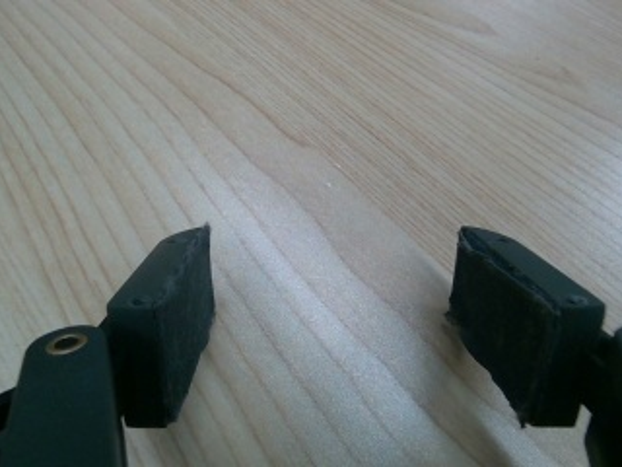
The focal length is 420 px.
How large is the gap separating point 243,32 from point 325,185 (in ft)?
0.264

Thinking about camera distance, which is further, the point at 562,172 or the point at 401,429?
the point at 562,172

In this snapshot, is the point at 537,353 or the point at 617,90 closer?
the point at 537,353

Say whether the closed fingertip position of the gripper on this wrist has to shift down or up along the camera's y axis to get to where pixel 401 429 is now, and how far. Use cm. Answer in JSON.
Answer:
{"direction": "down", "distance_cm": 3.7}

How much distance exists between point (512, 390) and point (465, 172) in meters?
0.074

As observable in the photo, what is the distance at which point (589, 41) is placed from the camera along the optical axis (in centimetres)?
16.5

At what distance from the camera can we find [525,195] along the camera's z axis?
12.7 cm

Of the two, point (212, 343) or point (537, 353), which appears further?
point (212, 343)

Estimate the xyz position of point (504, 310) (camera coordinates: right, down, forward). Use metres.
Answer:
(0.034, 0.013, 0.075)

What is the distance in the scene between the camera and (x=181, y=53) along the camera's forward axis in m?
0.157

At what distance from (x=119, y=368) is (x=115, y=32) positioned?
148 mm

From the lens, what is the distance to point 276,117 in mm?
141

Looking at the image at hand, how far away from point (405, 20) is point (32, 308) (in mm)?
164

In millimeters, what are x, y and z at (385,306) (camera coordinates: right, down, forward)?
(19, 19, 108)

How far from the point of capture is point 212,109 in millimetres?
142

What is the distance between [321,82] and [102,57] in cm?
8.3

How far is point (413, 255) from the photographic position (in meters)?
0.116

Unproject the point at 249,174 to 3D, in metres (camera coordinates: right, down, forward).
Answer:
(-0.019, -0.018, 0.129)

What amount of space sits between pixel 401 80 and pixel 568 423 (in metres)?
0.119

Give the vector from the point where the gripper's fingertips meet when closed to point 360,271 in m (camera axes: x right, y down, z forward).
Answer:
(0.008, 0.004, 0.001)

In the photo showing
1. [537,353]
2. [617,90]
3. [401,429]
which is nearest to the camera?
[537,353]

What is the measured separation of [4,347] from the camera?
10.1 centimetres

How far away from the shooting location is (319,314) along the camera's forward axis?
107 mm

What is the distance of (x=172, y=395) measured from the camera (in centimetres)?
6.8

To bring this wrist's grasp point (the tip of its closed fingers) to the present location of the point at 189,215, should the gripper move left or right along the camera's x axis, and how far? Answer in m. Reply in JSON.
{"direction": "left", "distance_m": 0.041}

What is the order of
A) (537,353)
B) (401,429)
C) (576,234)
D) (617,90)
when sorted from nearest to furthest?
(537,353) → (401,429) → (576,234) → (617,90)

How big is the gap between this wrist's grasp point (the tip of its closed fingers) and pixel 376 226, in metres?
0.017
